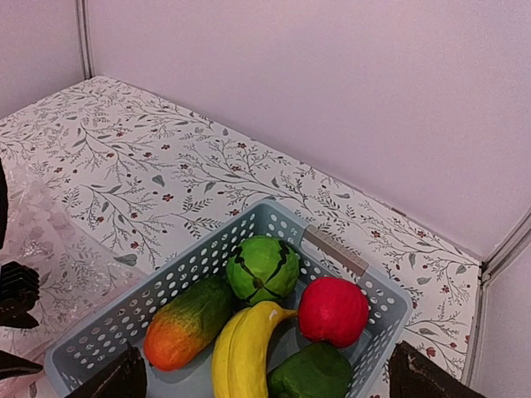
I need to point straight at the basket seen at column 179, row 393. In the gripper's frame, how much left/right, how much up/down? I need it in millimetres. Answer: It's 84mm to the left and 186mm down.
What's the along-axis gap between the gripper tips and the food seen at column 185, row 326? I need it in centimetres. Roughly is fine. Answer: 12cm in the pointing direction.
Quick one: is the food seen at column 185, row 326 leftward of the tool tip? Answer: Yes.
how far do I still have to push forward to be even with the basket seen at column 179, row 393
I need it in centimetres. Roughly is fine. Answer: 9cm in the pointing direction.
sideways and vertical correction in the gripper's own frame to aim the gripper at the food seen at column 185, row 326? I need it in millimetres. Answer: The gripper should go 71mm to the left and 118mm down.
